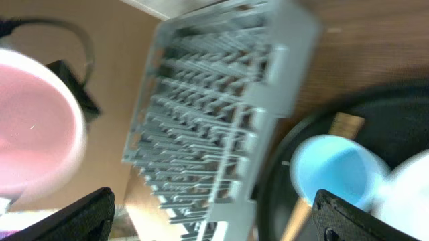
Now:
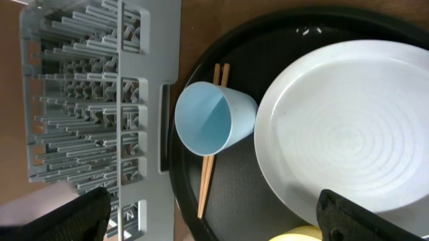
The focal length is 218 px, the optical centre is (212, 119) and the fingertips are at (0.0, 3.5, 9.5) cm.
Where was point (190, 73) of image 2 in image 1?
[307, 113]
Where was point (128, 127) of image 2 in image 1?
[233, 149]
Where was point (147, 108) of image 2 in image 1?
[257, 137]
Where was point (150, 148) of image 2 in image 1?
[247, 175]
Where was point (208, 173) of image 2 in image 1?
[299, 218]
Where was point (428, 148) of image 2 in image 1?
out of view
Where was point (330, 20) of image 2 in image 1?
out of view
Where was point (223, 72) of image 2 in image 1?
[350, 124]
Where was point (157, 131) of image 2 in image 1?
[256, 160]
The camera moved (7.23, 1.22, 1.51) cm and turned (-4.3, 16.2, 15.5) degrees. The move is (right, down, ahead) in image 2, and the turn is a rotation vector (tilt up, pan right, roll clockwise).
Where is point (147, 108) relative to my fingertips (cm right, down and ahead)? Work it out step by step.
Same point in image 1: (257, 137)
Lens distortion: small
With the camera's turn undone = (257, 137) rotated by (4.3, -16.2, -15.5) degrees = (196, 116)
Shift in x = 196 - 147 = 49 px
Pixels from centre = 196 - 212 = -16 px
Depth = (focal length * move right - pixels from centre * move ahead) / shift = (218 * 7.23 - (-16) * 1.51) / 49 = (1576.14 - (-24.16)) / 49 = 1600.3 / 49 = 32.7 cm
Right of the camera ≈ -9.9 cm
Down from the camera ≈ -1.7 cm
Offset = (right, down, depth) - fingertips = (-9.9, -1.7, 32.7) - (0.0, 3.5, 9.5) = (-9.9, -5.2, 23.2) cm
If I closed now, would that point be between the fingertips? no
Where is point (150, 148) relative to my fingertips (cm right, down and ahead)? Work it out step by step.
Same point in image 1: (247, 175)
Lens distortion: small
With the camera's turn undone = (247, 175) rotated by (4.3, -16.2, -15.5) degrees = (197, 155)
Shift in x = 197 - 150 = 47 px
Pixels from centre = 197 - 212 = -15 px
Depth = (focal length * move right - pixels from centre * move ahead) / shift = (218 * 7.23 - (-15) * 1.51) / 47 = (1576.14 - (-22.65)) / 47 = 1598.79 / 47 = 34.0 cm
Right of the camera = (x - centre x) * depth / focal length = (150 - 212) * 34.0 / 218 = -9.7 cm
Down from the camera = (y - centre y) * depth / focal length = (148 - 119) * 34.0 / 218 = 4.5 cm
Offset = (right, down, depth) - fingertips = (-9.7, 4.5, 34.0) - (0.0, 3.5, 9.5) = (-9.7, 1.0, 24.5) cm
If I closed now, would that point be between the fingertips? no
